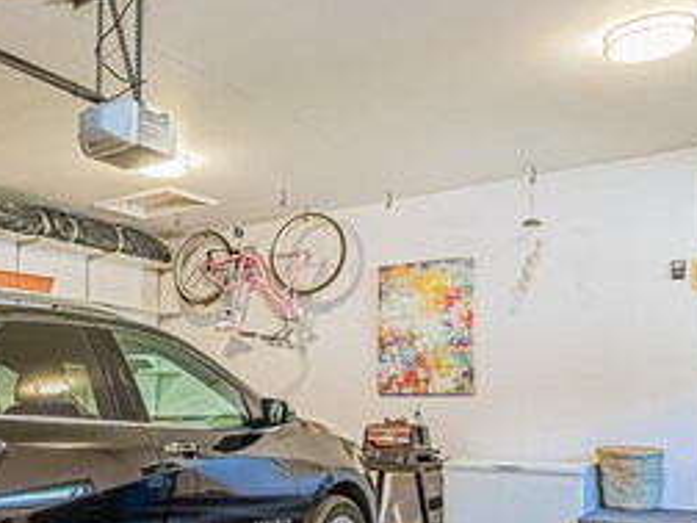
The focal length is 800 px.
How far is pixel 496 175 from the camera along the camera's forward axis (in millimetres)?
6282

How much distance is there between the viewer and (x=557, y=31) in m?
3.91

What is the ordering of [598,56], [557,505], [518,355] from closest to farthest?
[598,56] → [557,505] → [518,355]

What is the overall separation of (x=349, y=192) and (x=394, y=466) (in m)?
2.14

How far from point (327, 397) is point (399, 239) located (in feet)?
4.66

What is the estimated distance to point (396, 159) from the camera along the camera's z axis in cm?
569

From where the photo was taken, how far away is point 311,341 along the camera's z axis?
7.01 m

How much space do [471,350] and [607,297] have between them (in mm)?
965

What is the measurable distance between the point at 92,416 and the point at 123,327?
0.48 m

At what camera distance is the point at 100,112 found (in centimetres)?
333

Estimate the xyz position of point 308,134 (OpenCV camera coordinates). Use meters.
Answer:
(-0.27, -0.74, 5.01)

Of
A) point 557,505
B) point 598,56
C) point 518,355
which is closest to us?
point 598,56

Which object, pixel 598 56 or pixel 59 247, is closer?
pixel 598 56

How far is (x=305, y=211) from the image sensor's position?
23.0ft

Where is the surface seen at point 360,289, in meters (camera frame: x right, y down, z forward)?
(0.07, 0.25, 6.86)

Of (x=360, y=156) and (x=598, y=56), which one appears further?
(x=360, y=156)

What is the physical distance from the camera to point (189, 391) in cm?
332

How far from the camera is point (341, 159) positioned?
5.58m

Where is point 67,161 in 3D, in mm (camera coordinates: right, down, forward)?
(-1834, -662, 5115)

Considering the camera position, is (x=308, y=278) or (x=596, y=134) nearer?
(x=596, y=134)

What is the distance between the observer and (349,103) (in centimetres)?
456

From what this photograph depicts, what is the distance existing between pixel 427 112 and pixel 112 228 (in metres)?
3.14

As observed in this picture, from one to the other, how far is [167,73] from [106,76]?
29 centimetres
